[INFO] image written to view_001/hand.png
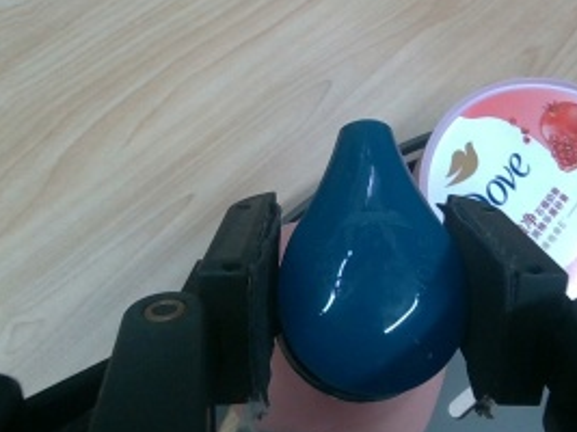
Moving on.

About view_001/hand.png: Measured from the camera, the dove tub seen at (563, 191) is 6.4 in away.
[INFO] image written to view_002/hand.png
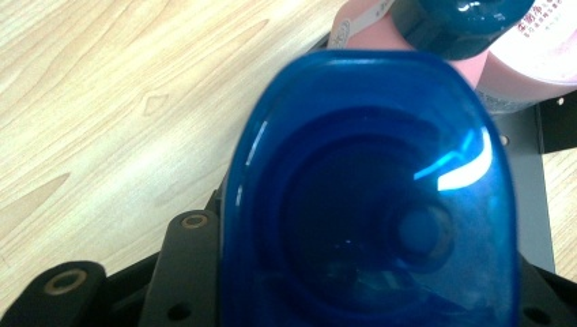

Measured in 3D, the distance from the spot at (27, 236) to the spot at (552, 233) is 13.8 in.
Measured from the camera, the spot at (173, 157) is 7.9 in away.
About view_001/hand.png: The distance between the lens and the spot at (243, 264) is 3.1 in.
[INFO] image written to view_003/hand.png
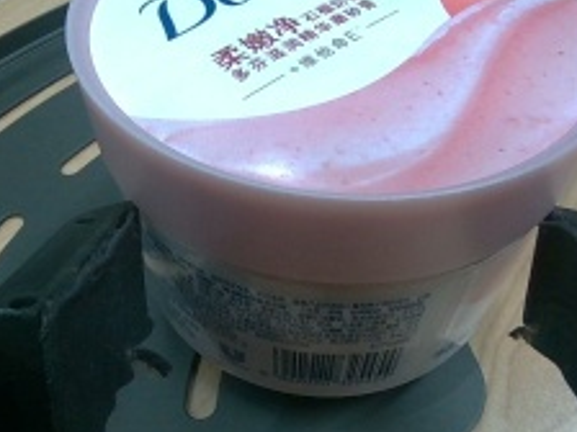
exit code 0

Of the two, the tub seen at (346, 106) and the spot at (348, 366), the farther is the spot at (348, 366).
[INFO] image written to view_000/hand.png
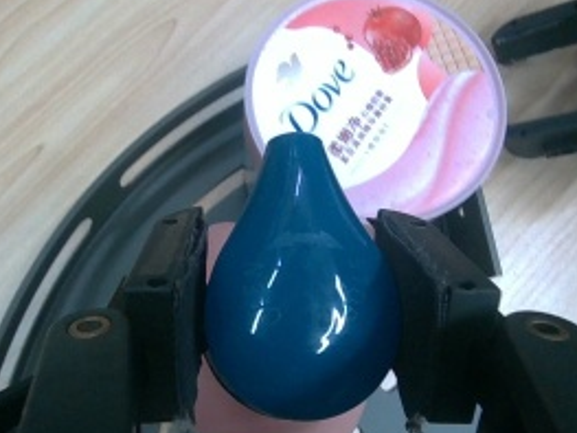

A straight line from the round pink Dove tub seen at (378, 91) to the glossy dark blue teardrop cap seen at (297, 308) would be 4.5 in long.
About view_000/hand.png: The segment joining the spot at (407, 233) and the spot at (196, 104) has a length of 5.5 in.
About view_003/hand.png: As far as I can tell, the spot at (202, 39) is 3.3 in from the camera.
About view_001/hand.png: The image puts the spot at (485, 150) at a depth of 6.6 in.
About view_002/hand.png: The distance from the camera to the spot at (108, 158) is 7.9 in.
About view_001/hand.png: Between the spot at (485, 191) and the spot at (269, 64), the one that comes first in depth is the spot at (485, 191).
